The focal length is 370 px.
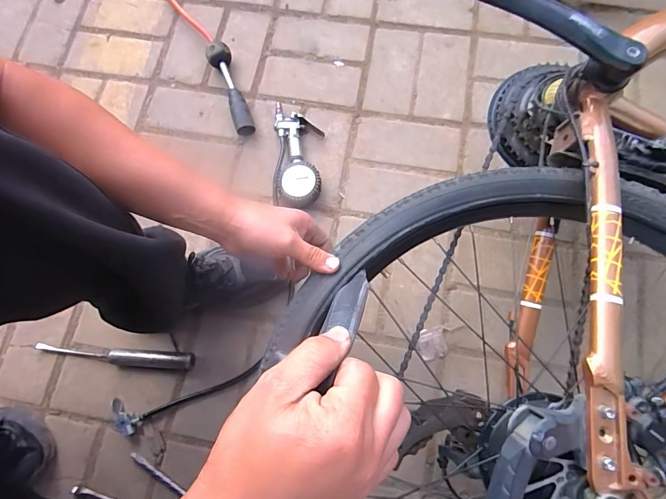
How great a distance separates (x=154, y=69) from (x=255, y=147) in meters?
0.263

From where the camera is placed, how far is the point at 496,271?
60.0 cm

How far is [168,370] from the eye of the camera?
22.83 inches

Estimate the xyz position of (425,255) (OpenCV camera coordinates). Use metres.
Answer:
(0.150, 0.010, 0.593)

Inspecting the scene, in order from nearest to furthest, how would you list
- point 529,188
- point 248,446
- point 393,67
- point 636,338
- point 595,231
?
point 248,446 < point 595,231 < point 529,188 < point 636,338 < point 393,67

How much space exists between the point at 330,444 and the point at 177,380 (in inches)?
19.19

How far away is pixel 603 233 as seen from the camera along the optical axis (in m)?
0.349

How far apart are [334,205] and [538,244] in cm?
31.8

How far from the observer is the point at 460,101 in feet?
2.234

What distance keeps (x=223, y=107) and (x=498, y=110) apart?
1.548 ft

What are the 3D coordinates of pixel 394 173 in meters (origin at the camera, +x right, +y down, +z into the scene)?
(0.109, -0.135, 0.651)

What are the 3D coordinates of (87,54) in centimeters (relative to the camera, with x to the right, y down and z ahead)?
(-49.0, -39.1, 73.2)

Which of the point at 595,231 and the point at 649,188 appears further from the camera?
the point at 649,188

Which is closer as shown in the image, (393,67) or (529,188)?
(529,188)

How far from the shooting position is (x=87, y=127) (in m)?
0.323

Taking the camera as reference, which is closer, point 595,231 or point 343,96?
point 595,231

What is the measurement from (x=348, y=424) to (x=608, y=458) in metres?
0.268

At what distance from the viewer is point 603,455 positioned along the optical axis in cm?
30.3

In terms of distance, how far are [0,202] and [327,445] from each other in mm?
222

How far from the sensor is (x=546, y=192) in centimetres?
39.9

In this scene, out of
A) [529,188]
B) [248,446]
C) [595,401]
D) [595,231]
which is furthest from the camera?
[529,188]

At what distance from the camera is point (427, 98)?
2.237ft

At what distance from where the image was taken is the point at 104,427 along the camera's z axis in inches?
22.22
